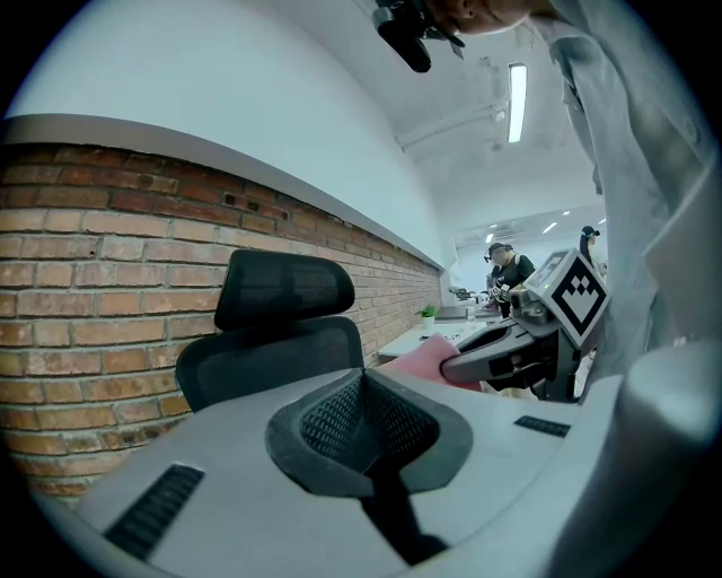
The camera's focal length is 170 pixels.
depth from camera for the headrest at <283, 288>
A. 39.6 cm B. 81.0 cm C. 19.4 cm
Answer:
A
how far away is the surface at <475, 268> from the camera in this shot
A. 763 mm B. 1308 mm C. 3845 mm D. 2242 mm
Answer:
C
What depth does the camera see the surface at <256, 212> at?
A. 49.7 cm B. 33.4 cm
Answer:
A
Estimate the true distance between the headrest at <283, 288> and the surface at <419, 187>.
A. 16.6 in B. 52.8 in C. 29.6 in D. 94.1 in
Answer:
D
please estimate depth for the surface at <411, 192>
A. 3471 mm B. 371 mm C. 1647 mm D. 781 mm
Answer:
C
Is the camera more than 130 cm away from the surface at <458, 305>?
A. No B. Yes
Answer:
B
